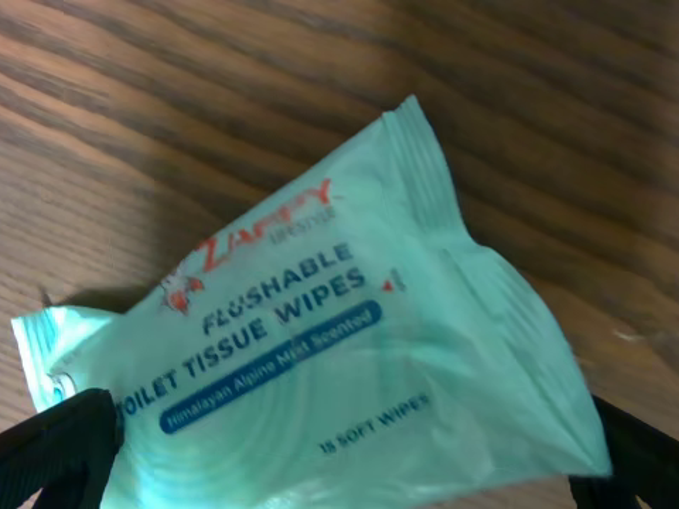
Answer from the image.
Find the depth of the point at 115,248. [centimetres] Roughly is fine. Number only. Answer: 12
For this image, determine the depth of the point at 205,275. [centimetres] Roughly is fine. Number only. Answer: 10
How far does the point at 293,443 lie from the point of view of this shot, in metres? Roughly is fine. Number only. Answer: 0.09
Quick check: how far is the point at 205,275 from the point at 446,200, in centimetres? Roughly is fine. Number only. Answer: 5
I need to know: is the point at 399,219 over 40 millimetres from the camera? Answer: yes
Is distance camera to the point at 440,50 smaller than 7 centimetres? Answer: no
